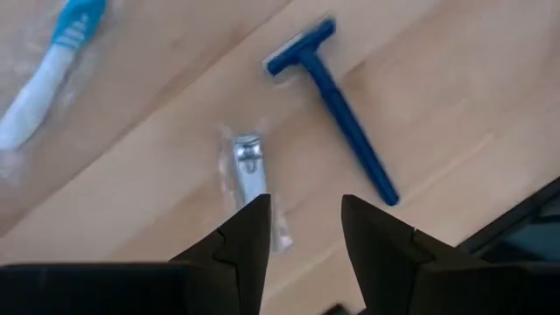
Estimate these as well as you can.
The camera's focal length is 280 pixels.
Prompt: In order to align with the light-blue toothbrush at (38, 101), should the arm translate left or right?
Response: The light-blue toothbrush at (38, 101)? left.

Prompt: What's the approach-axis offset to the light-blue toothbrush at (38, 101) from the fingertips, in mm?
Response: 40 mm in the pointing direction.

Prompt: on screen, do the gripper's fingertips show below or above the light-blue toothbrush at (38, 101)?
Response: In the camera image, the gripper's fingertips are below the light-blue toothbrush at (38, 101).

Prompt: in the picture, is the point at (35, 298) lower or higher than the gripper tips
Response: In the picture, the point at (35, 298) appears lower than the gripper tips.

